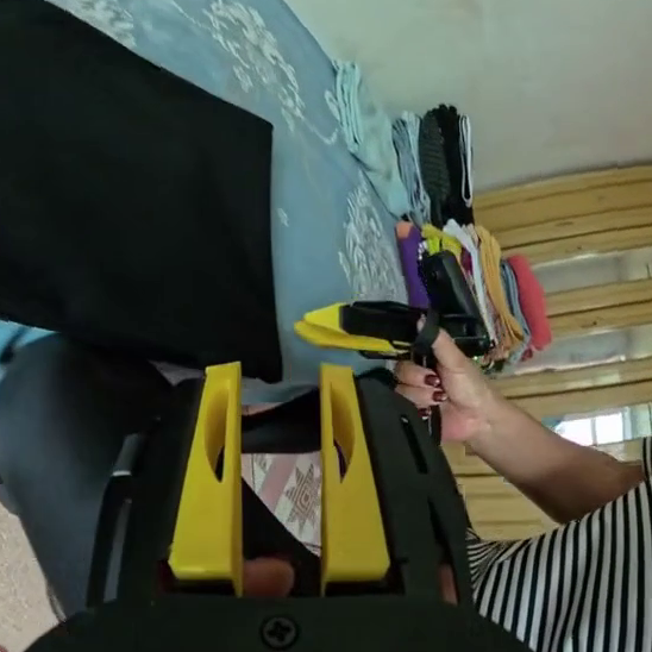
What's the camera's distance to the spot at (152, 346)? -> roughly 21.9 centimeters
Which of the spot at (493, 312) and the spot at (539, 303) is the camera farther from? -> the spot at (539, 303)
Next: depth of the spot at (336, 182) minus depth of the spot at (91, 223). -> roughly 54.5 centimeters
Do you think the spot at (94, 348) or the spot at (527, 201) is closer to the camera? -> the spot at (94, 348)
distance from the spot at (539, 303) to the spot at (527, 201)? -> roughly 89.7 centimeters
